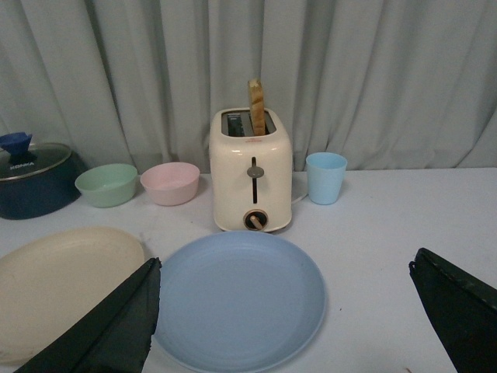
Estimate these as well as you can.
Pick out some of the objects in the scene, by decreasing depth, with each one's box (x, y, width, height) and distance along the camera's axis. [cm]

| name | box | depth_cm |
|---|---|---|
| pink bowl | [141, 162, 59, 44] | 68.3 |
| green bowl | [75, 164, 62, 43] | 68.2 |
| dark blue pot | [0, 144, 87, 76] | 56.4 |
| light blue cup | [306, 152, 41, 53] | 56.4 |
| bread slice | [248, 78, 18, 58] | 48.7 |
| cream toaster | [209, 108, 84, 124] | 43.4 |
| beige plate | [0, 227, 144, 136] | 43.3 |
| blue plate | [155, 232, 171, 141] | 40.4 |

